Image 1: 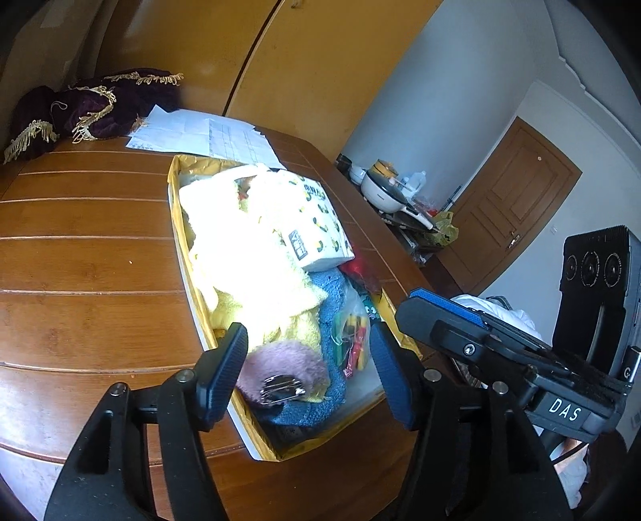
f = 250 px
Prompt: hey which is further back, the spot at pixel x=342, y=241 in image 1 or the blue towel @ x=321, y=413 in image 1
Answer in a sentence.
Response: The spot at pixel x=342, y=241 in image 1 sits farther back.

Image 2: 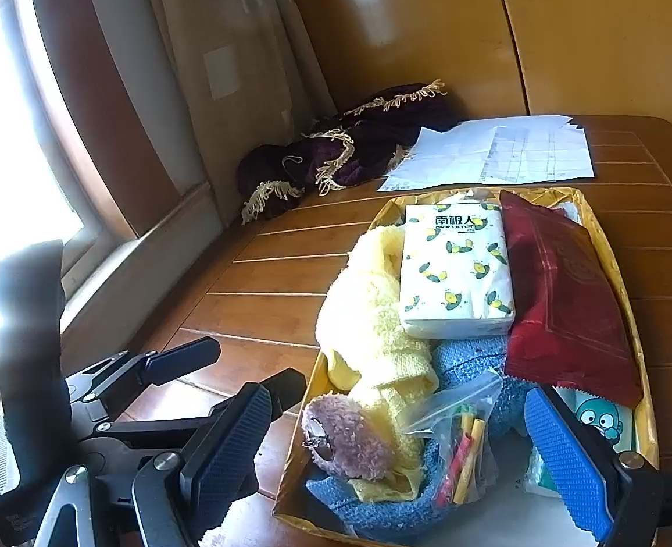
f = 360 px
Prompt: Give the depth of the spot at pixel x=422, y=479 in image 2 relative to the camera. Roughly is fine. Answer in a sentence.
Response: It's roughly 151 mm from the lens.

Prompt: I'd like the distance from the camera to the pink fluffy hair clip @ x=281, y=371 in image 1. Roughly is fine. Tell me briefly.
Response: Depth: 125 mm.

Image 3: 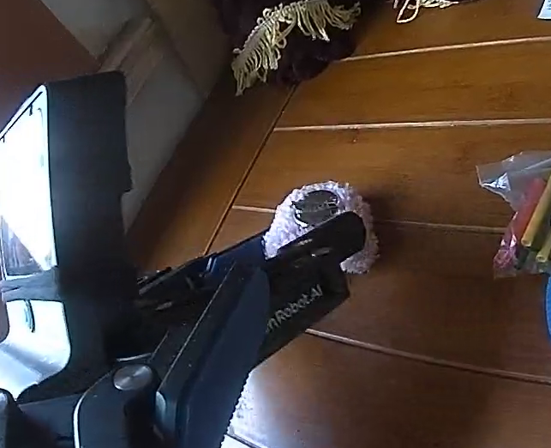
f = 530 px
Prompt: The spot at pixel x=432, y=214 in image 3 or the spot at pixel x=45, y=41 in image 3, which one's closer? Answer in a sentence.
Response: The spot at pixel x=432, y=214 in image 3 is the nearer one.

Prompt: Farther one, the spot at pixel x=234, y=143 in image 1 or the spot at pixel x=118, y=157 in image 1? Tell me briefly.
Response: The spot at pixel x=234, y=143 in image 1, by depth.

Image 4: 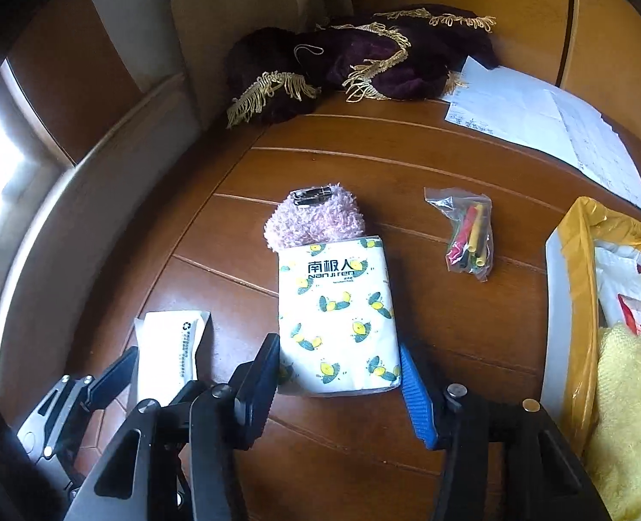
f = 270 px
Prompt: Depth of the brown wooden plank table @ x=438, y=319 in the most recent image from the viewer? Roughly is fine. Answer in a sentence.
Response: Its depth is about 128 mm.

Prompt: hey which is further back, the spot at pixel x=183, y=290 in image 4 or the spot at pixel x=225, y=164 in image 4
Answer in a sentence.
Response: The spot at pixel x=225, y=164 in image 4 is deeper.

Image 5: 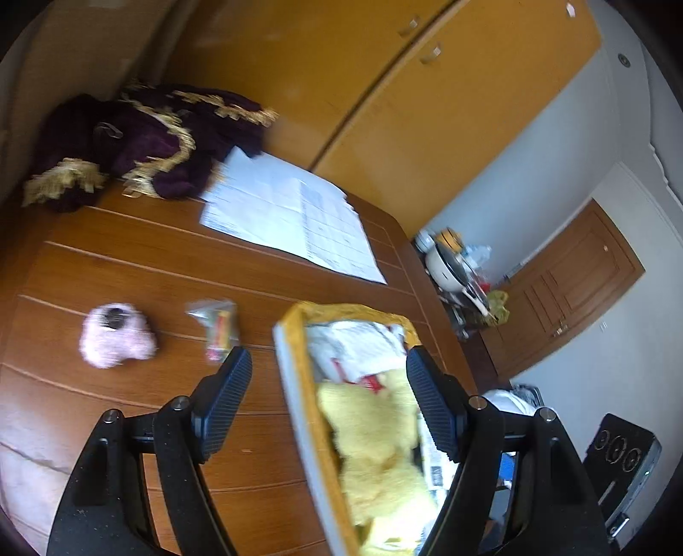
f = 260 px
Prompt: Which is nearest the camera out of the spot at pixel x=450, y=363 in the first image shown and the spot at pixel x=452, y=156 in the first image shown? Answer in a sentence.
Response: The spot at pixel x=450, y=363 in the first image shown is the nearer one.

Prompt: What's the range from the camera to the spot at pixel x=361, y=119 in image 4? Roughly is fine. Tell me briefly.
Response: Looks like 232 mm.

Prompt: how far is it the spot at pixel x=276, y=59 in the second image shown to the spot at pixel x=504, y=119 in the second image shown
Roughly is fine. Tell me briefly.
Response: Roughly 443 mm.

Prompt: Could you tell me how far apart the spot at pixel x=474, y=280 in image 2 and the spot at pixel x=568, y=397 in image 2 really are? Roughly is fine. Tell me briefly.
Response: Estimated: 81 mm.

